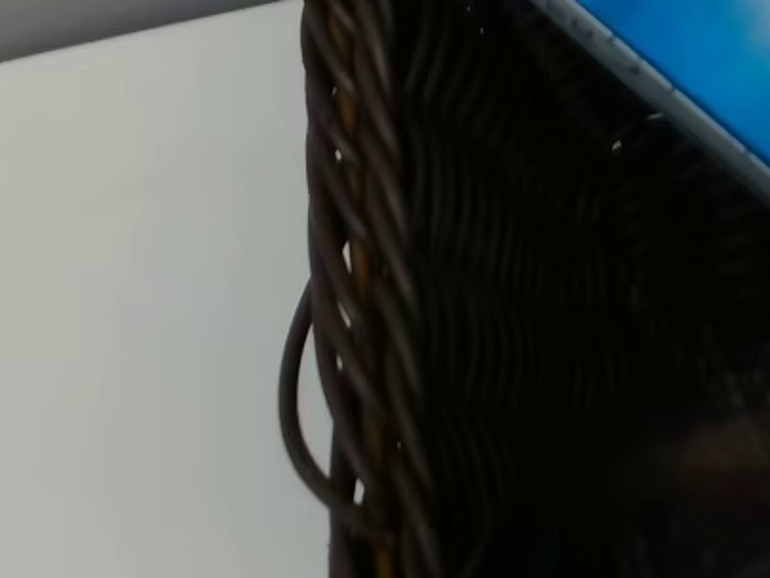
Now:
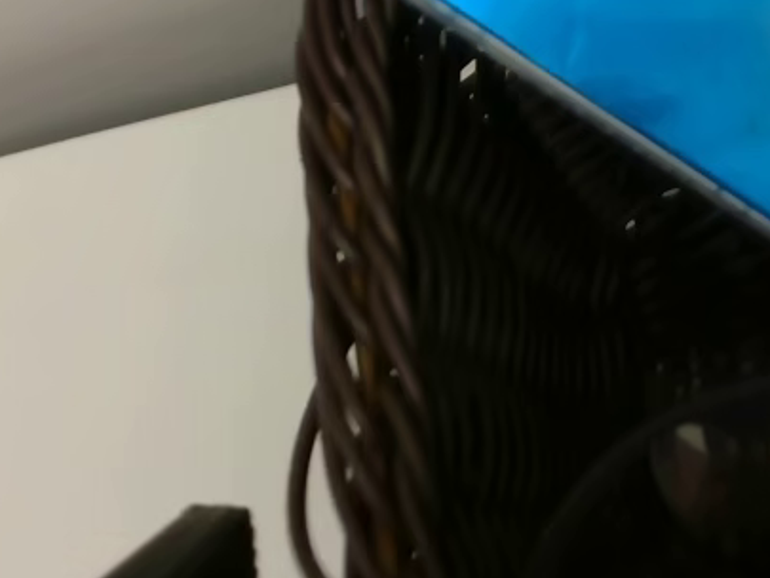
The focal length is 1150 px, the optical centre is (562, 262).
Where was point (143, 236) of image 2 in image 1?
[141, 143]
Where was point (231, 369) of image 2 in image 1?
[226, 273]
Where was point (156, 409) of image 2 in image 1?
[154, 309]
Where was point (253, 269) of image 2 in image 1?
[249, 176]
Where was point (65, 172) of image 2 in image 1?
[63, 78]
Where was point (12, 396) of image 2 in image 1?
[12, 294]
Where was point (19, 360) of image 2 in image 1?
[20, 259]
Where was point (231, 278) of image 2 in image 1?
[226, 185]
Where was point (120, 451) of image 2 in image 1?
[119, 348]
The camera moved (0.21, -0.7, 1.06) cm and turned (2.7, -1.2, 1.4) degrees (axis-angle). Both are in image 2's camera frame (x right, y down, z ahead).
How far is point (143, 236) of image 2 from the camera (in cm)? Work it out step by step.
Match in image 1: (141, 143)
Lens distortion: small
Corrected for the turn = (141, 143) rotated by (-2.7, 1.2, -1.4) degrees = (167, 208)
Disparity in y = 208 - 236 = -28 px
Pixels from centre = 208 - 262 = -54 px
Depth = (focal length · move down - pixels from centre · move ahead) / disparity = (1150 · (-0.7) - (-54) · 1.06) / (-28) = (-805 - (-57.24)) / (-28) = -747.76 / (-28) = 26.7 cm
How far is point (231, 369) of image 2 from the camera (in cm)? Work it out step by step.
Match in image 1: (226, 273)
Lens distortion: small
Corrected for the turn = (226, 273) rotated by (-2.7, 1.2, -1.4) degrees = (252, 335)
Disparity in y = 335 - 369 = -34 px
Pixels from centre = 335 - 262 = 73 px
Depth = (focal length · move down - pixels from centre · move ahead) / disparity = (1150 · (-0.7) - 73 · 1.06) / (-34) = (-805 - 77.38) / (-34) = -882.38 / (-34) = 26.0 cm
